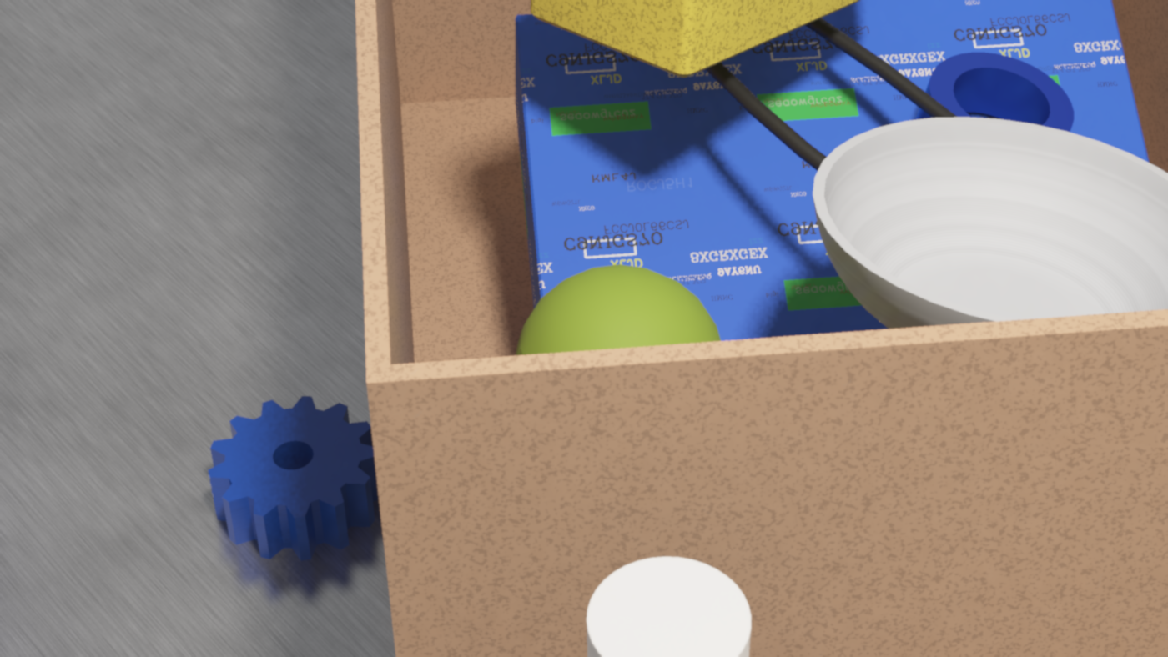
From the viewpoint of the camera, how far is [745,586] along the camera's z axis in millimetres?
510

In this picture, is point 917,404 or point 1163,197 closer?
point 917,404

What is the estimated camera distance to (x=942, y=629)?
527 millimetres

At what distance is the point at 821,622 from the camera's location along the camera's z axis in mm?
521

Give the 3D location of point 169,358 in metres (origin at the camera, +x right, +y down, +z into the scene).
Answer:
(-0.151, 0.011, 0.782)

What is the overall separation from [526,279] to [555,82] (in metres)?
0.111

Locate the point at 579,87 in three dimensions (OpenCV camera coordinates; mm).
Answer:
(-2, -81, 717)

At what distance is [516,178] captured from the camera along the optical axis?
853 mm

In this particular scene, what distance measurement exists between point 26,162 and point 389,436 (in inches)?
17.84

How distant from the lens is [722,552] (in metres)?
0.501

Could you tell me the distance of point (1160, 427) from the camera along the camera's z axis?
0.486 meters

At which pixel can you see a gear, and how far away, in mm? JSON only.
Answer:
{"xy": [294, 478], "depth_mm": 708}

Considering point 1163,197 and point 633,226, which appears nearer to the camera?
point 1163,197

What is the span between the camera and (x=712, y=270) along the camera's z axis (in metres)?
0.689

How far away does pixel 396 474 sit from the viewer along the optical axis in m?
0.473

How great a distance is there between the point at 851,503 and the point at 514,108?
16.73 inches

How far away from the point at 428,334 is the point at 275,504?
11.1 centimetres

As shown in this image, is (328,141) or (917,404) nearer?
(917,404)
